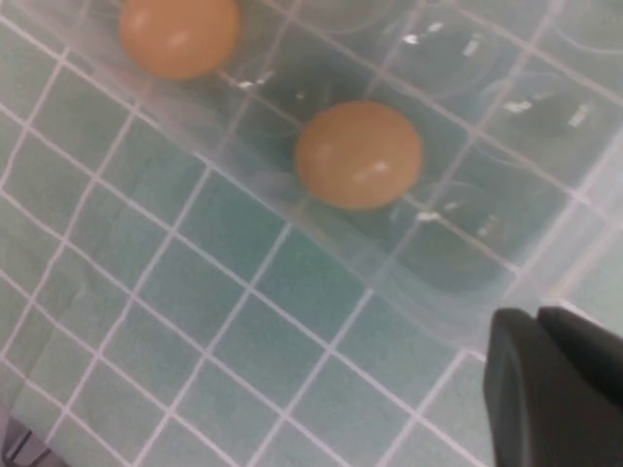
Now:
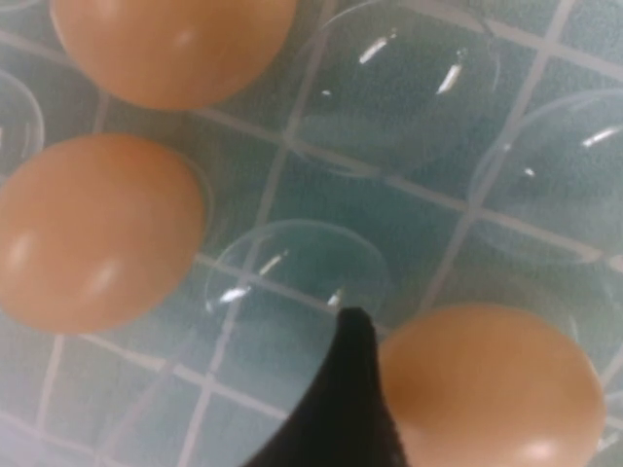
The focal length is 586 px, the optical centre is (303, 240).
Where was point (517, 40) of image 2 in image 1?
out of view
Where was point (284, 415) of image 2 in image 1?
[253, 190]
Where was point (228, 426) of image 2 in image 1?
[217, 193]
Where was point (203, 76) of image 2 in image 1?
out of view
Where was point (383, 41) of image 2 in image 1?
out of view
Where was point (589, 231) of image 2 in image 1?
[444, 94]
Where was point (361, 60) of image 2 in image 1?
out of view
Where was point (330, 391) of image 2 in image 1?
on the gripper
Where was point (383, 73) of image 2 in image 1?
out of view
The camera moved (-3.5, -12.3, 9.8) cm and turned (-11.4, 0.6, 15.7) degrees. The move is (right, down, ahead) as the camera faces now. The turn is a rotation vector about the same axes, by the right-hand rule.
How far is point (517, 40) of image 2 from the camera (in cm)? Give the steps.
Match in image 1: out of view, so can't triangulate
Depth ≈ 12.8 cm
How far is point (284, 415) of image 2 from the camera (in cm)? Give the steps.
Match in image 1: (253, 190)
Lens distortion: small
Corrected for the turn = (253, 190) rotated by (11.4, -0.6, -15.7) degrees = (217, 87)
Disparity in y = 87 - 415 = -328 px
Pixels from centre = 87 - 240 = -153 px
Depth = (focal length · move down - pixels from centre · move ahead) / disparity = (586 · (-12.3) - (-153) · 9.8) / (-328) = (-7207.8 - (-1499.4)) / (-328) = -5708.4 / (-328) = 17.4 cm
